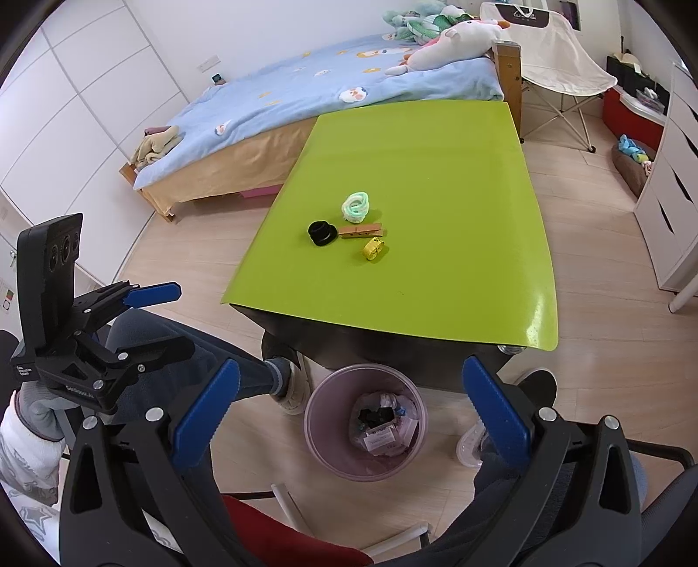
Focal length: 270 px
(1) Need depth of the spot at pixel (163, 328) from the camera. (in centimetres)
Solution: 31.7 centimetres.
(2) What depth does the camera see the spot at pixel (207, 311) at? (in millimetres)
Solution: 964 millimetres.
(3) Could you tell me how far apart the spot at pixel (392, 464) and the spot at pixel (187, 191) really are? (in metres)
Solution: 1.423 metres.
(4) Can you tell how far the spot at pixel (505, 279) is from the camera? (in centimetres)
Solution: 27.1 centimetres.
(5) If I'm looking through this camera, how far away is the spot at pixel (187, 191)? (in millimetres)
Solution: 1144 millimetres.
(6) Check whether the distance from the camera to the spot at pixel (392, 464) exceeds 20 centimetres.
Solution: Yes.
